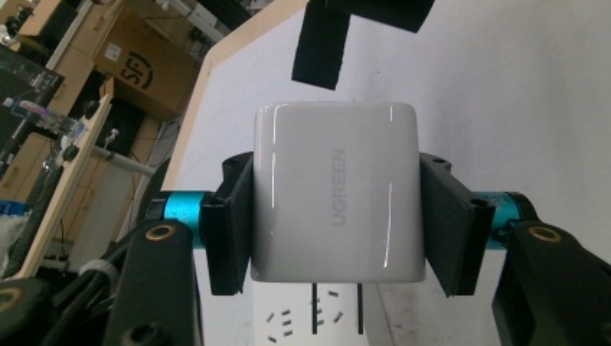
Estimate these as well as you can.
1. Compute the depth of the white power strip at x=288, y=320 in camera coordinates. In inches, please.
8.0 inches
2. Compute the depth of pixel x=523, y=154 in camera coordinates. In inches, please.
7.1 inches
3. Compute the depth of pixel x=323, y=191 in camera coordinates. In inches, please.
3.0 inches
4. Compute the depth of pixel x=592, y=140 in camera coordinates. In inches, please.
6.4 inches
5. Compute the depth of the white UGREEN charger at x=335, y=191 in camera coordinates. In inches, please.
3.0 inches
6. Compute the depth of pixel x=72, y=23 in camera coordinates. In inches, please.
87.6 inches
